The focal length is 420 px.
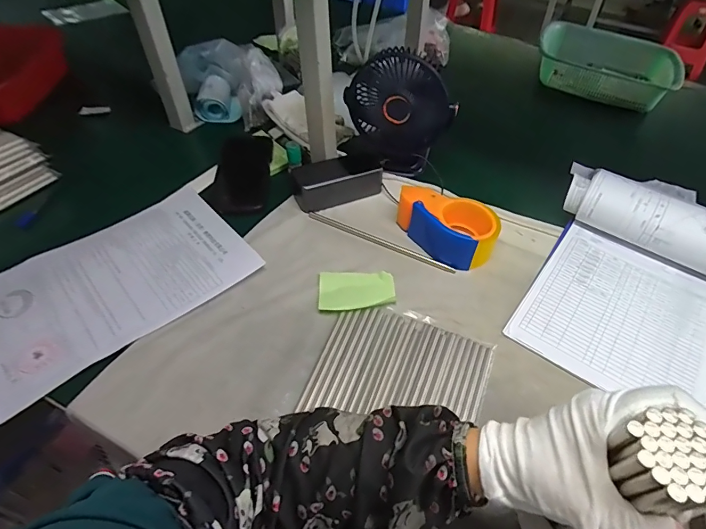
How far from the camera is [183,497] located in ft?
0.792

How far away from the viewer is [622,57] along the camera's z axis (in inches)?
39.24

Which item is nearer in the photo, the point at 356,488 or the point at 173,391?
the point at 356,488

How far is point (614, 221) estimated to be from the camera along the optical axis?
55.9cm

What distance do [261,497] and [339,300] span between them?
0.887 ft

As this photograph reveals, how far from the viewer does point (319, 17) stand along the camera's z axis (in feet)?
1.714

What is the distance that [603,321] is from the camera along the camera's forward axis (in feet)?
1.616

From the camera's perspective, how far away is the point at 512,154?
1.099 meters

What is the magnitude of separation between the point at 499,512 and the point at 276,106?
0.725m

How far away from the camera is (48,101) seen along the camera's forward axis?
87.6 cm

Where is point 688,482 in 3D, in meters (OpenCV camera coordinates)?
(0.146, 0.095, 0.169)

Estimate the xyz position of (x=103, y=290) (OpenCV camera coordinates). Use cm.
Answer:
(-28.2, 3.0, 52.0)

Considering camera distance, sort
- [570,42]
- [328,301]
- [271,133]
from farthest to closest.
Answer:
[570,42], [271,133], [328,301]

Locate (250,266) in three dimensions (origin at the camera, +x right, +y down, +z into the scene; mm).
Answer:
(-127, 2, 555)

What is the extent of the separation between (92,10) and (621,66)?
4.833 feet

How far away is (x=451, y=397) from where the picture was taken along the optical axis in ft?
1.422

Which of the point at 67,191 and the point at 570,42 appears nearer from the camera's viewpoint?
the point at 67,191

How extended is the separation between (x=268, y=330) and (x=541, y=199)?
0.901 meters

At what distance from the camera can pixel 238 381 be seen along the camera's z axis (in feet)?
1.522

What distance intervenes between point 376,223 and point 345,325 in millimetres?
223

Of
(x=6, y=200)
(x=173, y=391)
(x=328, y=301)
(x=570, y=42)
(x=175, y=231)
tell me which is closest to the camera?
(x=173, y=391)

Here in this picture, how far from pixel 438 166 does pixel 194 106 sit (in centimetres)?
59.4
